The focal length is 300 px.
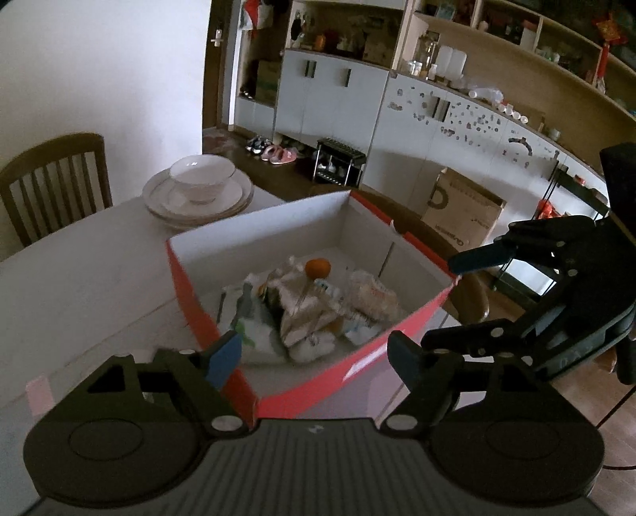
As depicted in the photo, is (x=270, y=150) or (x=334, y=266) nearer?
(x=334, y=266)

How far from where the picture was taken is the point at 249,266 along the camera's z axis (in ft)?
1.390

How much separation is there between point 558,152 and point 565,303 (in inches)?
71.11

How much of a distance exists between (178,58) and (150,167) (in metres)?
0.487

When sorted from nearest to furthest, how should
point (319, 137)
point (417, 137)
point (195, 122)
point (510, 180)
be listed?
point (195, 122), point (510, 180), point (417, 137), point (319, 137)

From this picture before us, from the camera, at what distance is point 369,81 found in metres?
1.758

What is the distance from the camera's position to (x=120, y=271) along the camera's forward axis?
39.4 centimetres

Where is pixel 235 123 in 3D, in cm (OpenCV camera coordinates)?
(-84.7, -155.7, 280.3)

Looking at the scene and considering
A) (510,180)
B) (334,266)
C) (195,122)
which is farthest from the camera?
(510,180)

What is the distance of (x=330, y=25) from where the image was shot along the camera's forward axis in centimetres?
188.9

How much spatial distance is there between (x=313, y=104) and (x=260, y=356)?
90.42 inches

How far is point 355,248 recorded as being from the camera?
1.571 ft

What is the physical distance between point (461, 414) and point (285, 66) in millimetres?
2707

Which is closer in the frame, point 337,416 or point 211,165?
point 337,416

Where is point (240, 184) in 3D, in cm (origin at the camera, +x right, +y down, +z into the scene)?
(-14.4, -16.6, 54.2)

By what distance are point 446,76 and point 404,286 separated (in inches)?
77.17

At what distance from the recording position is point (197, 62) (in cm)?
94.6

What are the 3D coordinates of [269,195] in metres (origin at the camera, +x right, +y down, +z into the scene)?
(-0.098, -0.160, 0.611)

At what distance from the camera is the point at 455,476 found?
0.041m

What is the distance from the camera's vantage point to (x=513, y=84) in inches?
53.48

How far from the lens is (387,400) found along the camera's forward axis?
0.332 meters

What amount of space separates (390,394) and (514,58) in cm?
215.5
